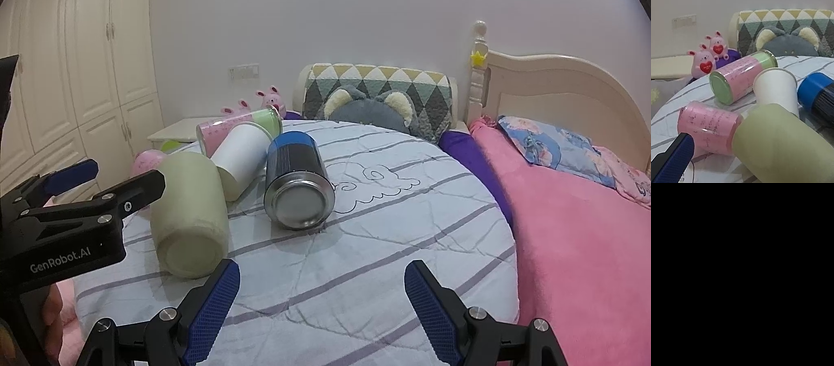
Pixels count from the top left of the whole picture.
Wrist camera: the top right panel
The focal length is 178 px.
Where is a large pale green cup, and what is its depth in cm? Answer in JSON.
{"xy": [787, 155], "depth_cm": 14.0}
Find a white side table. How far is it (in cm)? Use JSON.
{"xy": [658, 69], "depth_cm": 120.1}
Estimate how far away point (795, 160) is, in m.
0.135
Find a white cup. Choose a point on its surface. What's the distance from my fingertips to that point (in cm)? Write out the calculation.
Where the fingertips would meet: pixel (766, 128), depth ≈ 13.1 cm
White cup: pixel (777, 89), depth ≈ 24.7 cm
Forward = object depth - fingertip depth = 24.7 - 13.1 = 11.6 cm
Right of the fingertips ≈ 1.5 cm
Down from the fingertips ≈ -2.5 cm
Total distance = √(forward² + right² + down²) = √(11.6² + 1.5² + (-2.5)²) = 12.0 cm
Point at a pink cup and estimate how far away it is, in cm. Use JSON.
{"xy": [708, 123], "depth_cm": 19.0}
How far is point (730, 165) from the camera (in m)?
0.194
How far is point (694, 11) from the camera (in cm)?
122.6
